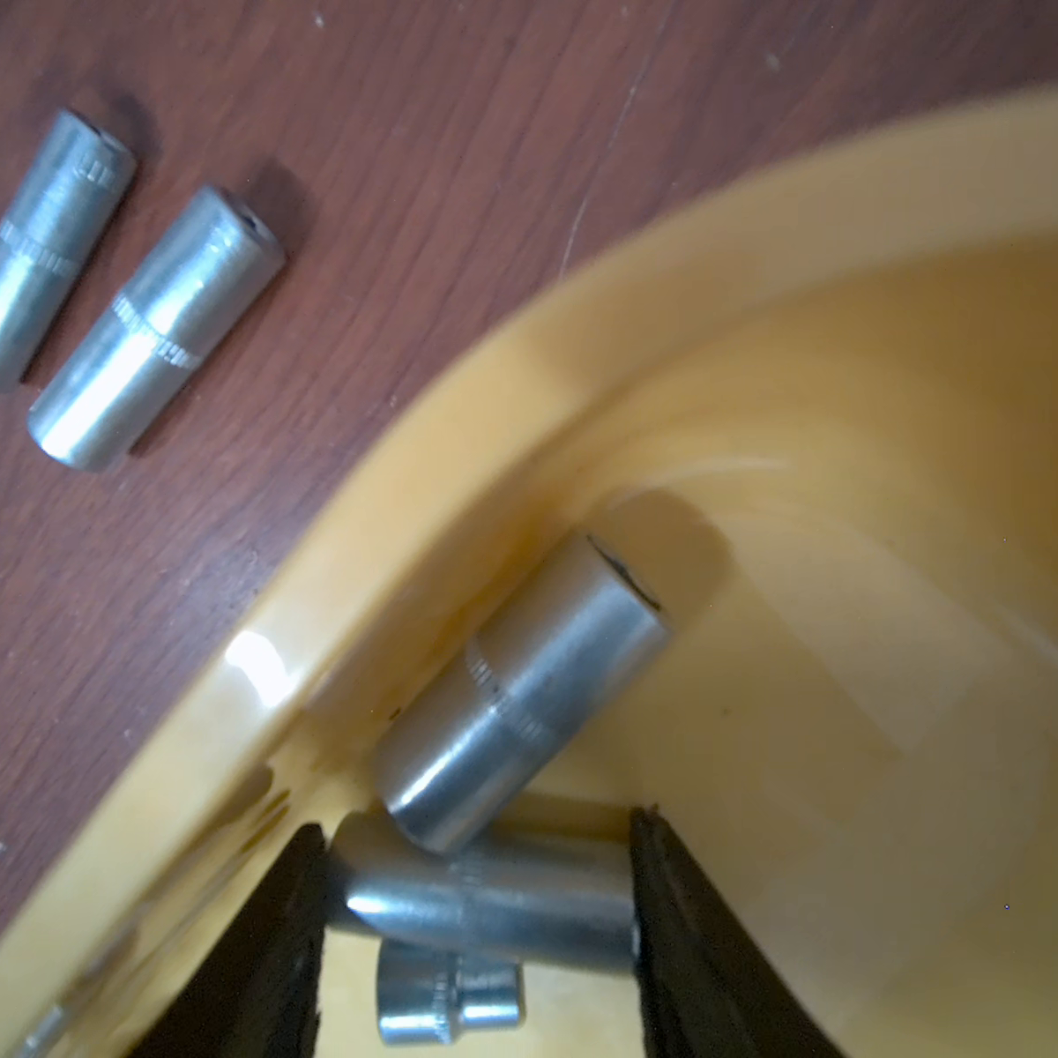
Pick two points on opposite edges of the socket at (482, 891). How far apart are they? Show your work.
Physical size ≈ 4.5 cm
Opposite edges: (335, 872), (633, 911)
Size in the image = √((633 − 335)² + (911 − 872)²) = 301 px
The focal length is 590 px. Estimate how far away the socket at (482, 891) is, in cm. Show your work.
Distance from the camera = focal length × physical size / size in the image = 590 × 4.5 / 301 = 8.8 cm
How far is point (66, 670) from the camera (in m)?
0.113
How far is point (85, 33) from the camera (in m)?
0.097
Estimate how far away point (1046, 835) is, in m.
0.087
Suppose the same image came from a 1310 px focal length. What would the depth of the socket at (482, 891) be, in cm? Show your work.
Distance from the camera = focal length × physical size / size in the image = 1310 × 4.5 / 301 = 19.6 cm
